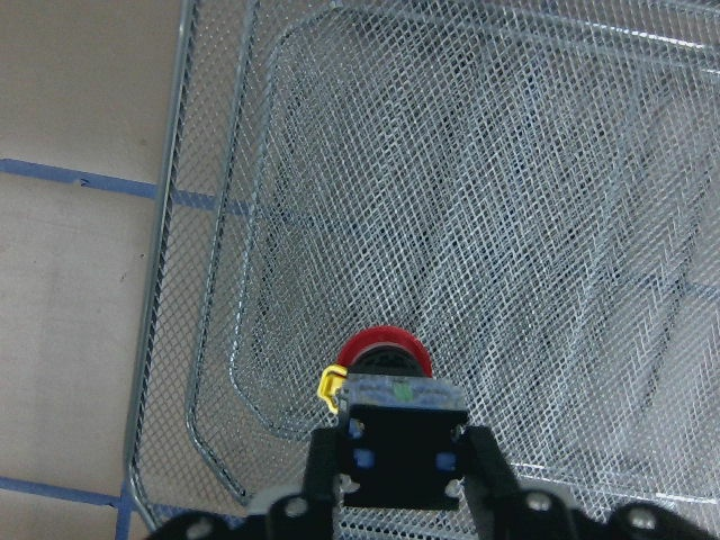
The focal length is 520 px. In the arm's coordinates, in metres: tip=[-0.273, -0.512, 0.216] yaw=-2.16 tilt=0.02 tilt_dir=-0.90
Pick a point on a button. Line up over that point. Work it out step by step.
Button: at (385, 351)
Spot straight below the gripper: (400, 458)
Offset right in the picture ≈ -0.003 m
Offset up in the picture ≈ 0.024 m
Picture right, in the arm's axes = (cos(yaw), sin(yaw)) = (cos(-2.16), sin(-2.16)) = (-0.556, -0.831)
Picture up, in the arm's axes = (-sin(yaw), cos(yaw)) = (0.831, -0.556)
Move = offset right * picture right + offset up * picture up = -0.003 * (-0.556, -0.831) + 0.024 * (0.831, -0.556) = (0.022, -0.011) m
New position = tip + move = (-0.273, -0.512) + (0.022, -0.011) = (-0.251, -0.523) m
Distance to move = sqrt(0.022^2 + (-0.011)^2) = 0.025 m
Already lined up (within 0.02 m)? 0.025 >= 0.02, so no
